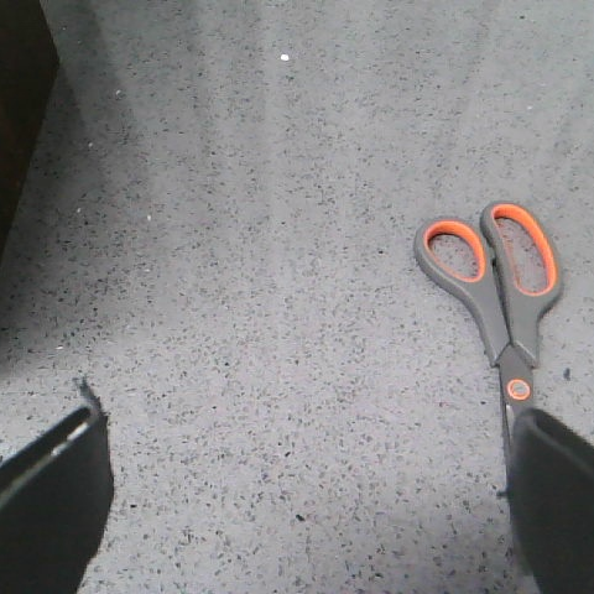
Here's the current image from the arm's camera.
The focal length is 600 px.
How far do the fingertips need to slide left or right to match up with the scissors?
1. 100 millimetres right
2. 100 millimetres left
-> 1
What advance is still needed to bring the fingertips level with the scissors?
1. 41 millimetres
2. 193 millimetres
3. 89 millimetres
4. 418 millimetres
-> 2
